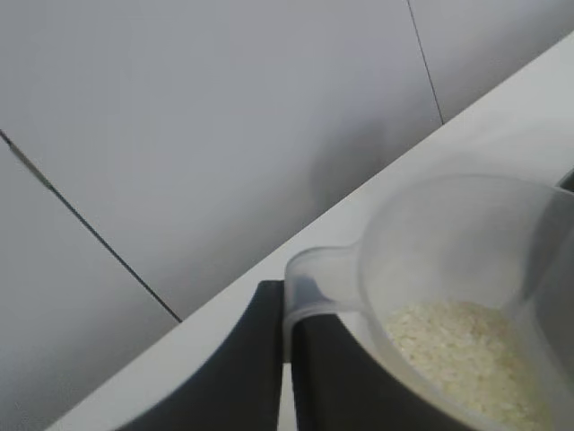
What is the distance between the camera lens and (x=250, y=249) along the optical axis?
1.616 feet

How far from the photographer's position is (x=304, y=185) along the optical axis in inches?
19.66

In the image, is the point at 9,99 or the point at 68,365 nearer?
the point at 9,99

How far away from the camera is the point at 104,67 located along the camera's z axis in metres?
0.357

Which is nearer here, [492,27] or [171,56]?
[171,56]

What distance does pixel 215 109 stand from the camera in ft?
1.362

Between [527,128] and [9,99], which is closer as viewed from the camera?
[9,99]

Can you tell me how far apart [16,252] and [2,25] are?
17.2 centimetres

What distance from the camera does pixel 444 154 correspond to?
1.470ft

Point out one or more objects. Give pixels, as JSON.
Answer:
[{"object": "scoop", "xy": [448, 268]}]

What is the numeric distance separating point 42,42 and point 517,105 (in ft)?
1.368

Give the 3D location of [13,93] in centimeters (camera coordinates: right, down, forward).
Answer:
(-19.9, -7.8, 33.3)

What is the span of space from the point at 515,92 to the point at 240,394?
0.489 metres

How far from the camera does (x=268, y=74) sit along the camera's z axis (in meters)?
0.429

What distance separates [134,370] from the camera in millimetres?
416

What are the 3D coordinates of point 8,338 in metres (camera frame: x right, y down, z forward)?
(-0.240, 0.114, 0.396)

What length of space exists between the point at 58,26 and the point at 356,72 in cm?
27.5

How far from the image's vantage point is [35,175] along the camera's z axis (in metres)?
0.357
